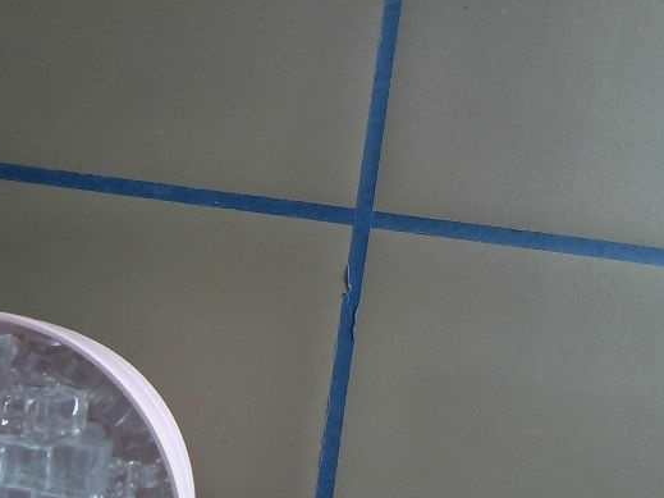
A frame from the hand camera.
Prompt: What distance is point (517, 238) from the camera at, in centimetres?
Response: roughly 34.2 centimetres

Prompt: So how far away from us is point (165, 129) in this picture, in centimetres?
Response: roughly 36.0 centimetres

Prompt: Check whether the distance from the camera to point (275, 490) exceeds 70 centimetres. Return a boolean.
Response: false

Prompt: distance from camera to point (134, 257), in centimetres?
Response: roughly 35.8 centimetres

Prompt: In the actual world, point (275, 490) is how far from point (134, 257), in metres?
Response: roughly 0.160 metres

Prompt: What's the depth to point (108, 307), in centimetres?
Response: roughly 35.8 centimetres

